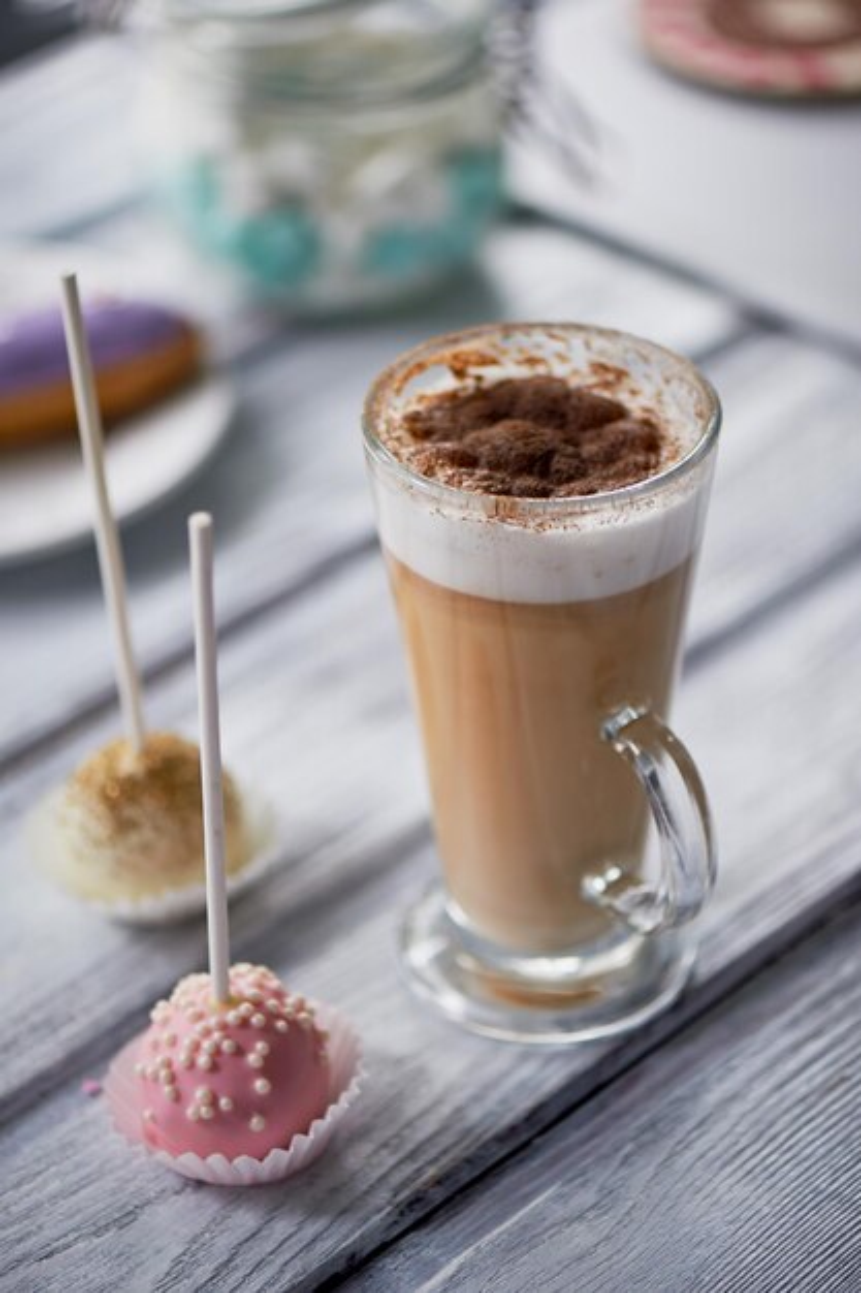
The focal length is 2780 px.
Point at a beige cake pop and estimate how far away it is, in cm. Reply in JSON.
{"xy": [139, 823], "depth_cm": 64.2}
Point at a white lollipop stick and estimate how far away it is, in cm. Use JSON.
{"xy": [209, 752], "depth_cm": 56.0}
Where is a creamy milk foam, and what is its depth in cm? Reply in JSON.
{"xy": [548, 527], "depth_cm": 57.4}
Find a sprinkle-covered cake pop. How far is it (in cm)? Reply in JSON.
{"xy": [230, 1021], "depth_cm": 58.3}
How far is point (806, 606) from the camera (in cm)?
74.9
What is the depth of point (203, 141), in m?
0.856
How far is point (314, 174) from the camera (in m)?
0.847
